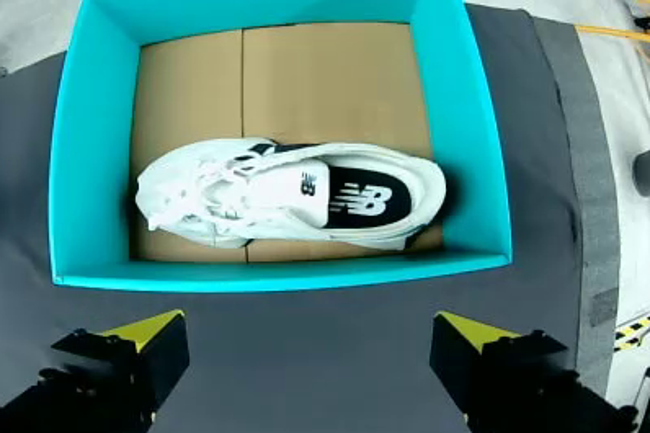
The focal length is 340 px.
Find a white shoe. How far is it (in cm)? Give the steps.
Location: (214, 191)
Opposite edges: (290, 238), (291, 146)
Size in pixels = √((291 − 290)² + (238 − 146)²) = 92 px
Actual size ≈ 7.3 cm
Distance = focal length × actual size ÷ size in pixels = 340 × 7.3 ÷ 92 = 27.0 cm
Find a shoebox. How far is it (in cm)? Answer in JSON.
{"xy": [327, 40], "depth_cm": 38.3}
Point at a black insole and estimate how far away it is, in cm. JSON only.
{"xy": [368, 198], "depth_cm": 31.3}
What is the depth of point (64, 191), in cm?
24.7
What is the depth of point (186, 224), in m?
0.296
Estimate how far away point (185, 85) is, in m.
0.382
